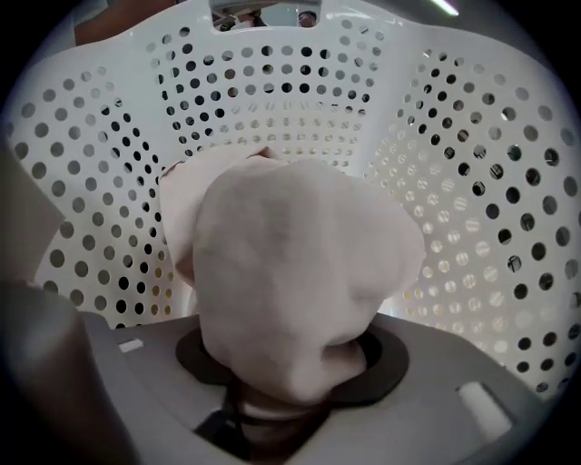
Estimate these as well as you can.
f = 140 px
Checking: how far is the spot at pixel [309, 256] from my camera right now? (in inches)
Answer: Around 2.2 inches.
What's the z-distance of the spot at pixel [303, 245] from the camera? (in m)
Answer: Around 0.057 metres.
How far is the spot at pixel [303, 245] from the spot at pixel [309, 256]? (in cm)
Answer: Around 0.5 centimetres.
